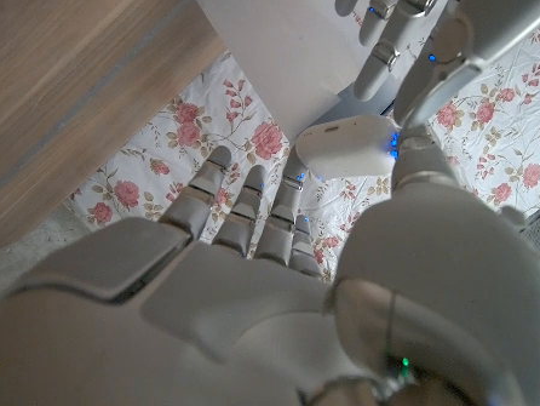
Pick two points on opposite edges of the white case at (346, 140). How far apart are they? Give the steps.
Physical span ~ 2.9 cm
Edge pixels: (345, 119), (349, 177)
Apparent span = sqrt((349 - 345)**2 + (177 - 119)**2) = 58 px
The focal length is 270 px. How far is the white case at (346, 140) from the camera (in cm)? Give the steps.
Distance from the camera = focal length * physical span / apparent span = 270 * 2.9 / 58 = 13.5 cm
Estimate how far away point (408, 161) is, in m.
0.098
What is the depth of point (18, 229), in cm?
58.6
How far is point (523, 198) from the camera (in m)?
0.778
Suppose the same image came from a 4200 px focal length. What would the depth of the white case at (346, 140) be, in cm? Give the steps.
Distance from the camera = focal length * physical span / apparent span = 4200 * 2.9 / 58 = 210.0 cm
